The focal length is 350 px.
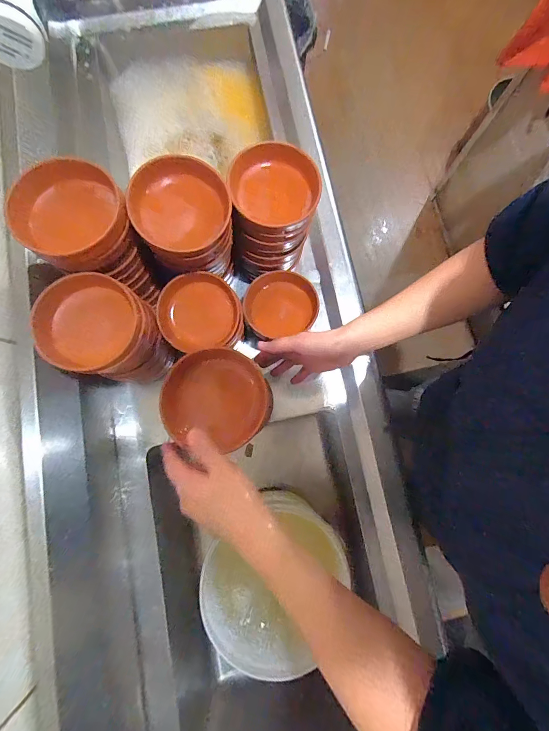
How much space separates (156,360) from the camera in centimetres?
58.9

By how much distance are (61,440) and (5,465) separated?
0.124m

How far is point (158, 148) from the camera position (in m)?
0.802

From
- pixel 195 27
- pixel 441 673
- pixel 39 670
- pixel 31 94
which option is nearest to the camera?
pixel 441 673

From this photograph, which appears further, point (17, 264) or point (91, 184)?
point (17, 264)

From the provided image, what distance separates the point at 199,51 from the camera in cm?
76.6

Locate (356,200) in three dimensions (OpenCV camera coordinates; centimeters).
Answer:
(37.2, -75.9, 150.2)

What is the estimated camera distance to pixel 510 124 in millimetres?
1017

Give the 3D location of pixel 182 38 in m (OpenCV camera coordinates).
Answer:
(-0.211, -0.758, 0.746)

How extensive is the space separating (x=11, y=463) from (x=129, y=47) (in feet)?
2.902

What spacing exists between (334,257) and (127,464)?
0.517 meters

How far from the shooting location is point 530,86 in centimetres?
90.8

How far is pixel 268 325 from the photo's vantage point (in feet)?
1.865

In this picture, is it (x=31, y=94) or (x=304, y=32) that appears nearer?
(x=31, y=94)

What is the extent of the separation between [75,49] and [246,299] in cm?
69.2

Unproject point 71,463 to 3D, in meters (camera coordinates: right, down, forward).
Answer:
(-0.317, 0.149, 0.570)

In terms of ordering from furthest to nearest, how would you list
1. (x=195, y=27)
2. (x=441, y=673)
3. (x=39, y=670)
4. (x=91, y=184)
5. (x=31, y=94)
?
(x=195, y=27), (x=31, y=94), (x=39, y=670), (x=91, y=184), (x=441, y=673)

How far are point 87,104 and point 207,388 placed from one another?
731mm

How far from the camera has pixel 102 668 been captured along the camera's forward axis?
1.722 feet

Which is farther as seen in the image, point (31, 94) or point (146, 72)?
point (146, 72)

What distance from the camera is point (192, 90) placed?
2.637ft

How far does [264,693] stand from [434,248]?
1.463 meters

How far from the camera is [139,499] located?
0.621m
